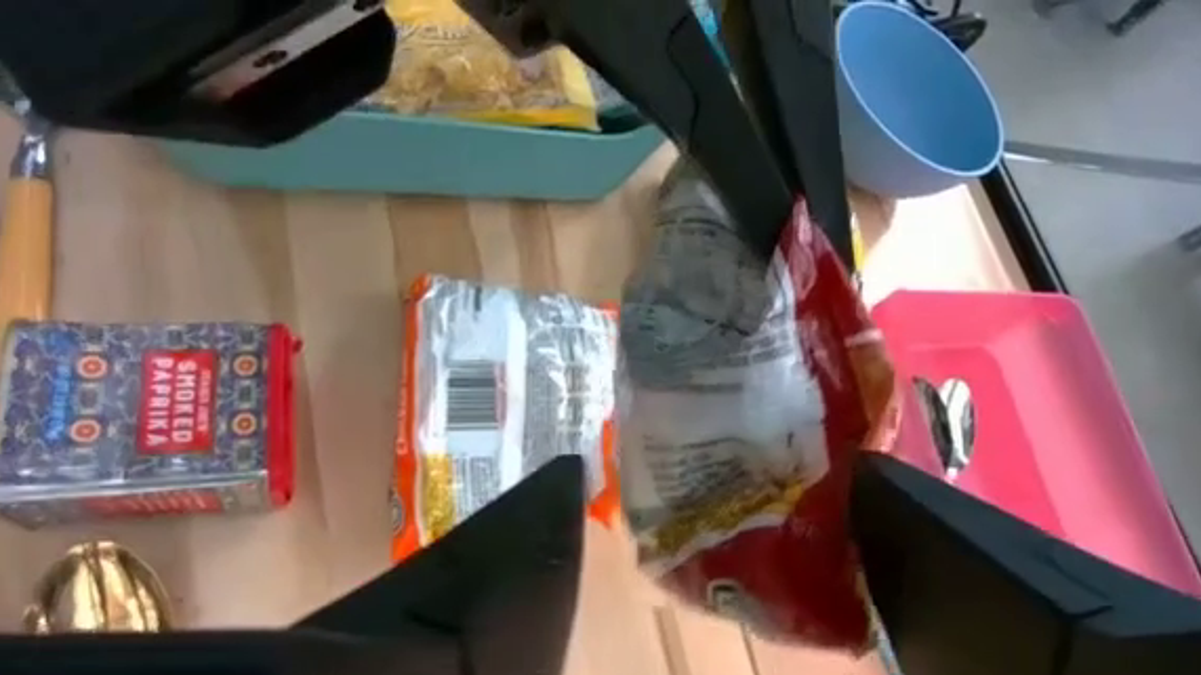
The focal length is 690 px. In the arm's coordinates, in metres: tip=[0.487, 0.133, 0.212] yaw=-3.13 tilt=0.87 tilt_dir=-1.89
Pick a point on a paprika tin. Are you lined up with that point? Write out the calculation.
Paprika tin: pixel (141, 417)
Spot straight below the gripper: (712, 502)
Gap right in the image: about -0.137 m
Gap up in the image: about 0.055 m
Image right, in the arm's axes = (cos(yaw), sin(yaw)) = (cos(-3.13), sin(-3.13)) = (-1.000, -0.012)
Image up, in the arm's axes = (-sin(yaw), cos(yaw)) = (0.012, -1.000)
Move = gap right * image right + gap up * image up = -0.137 * (-1.000, -0.012) + 0.055 * (0.012, -1.000) = (0.138, -0.053) m
New position = tip + move = (0.487, 0.133) + (0.138, -0.053) = (0.625, 0.080) m
Length of the move = sqrt(0.138^2 + (-0.053)^2) = 0.148 m
Lined up (within 0.02 m)? 0.148 >= 0.02, so no
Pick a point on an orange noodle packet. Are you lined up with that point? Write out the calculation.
Orange noodle packet: pixel (503, 400)
Spot straight below the gripper: (712, 502)
Gap right in the image: about -0.018 m
Gap up in the image: about 0.086 m
Image right, in the arm's axes = (cos(yaw), sin(yaw)) = (cos(-3.13), sin(-3.13)) = (-1.000, -0.012)
Image up, in the arm's axes = (-sin(yaw), cos(yaw)) = (0.012, -1.000)
Move = gap right * image right + gap up * image up = -0.018 * (-1.000, -0.012) + 0.086 * (0.012, -1.000) = (0.019, -0.086) m
New position = tip + move = (0.487, 0.133) + (0.019, -0.086) = (0.506, 0.047) m
Length of the move = sqrt(0.019^2 + (-0.086)^2) = 0.088 m
Lined up (within 0.02 m)? 0.088 >= 0.02, so no
